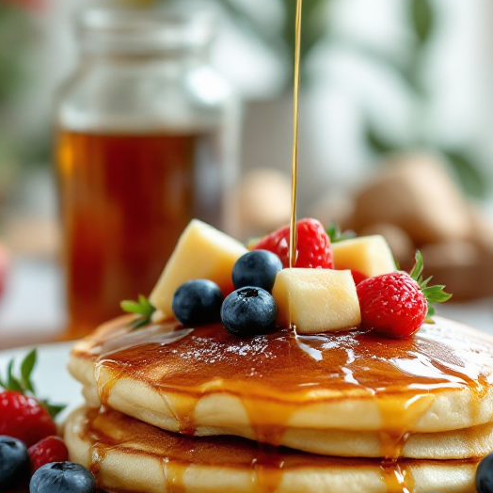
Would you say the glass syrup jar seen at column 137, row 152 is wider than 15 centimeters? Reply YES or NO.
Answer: NO
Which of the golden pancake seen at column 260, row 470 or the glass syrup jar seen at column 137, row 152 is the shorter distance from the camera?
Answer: The golden pancake, it seems.
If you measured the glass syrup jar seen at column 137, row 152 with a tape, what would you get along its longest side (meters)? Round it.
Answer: around 0.12 meters
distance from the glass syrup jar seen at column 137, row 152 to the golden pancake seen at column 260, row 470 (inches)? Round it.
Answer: Somewhere around 9 inches.
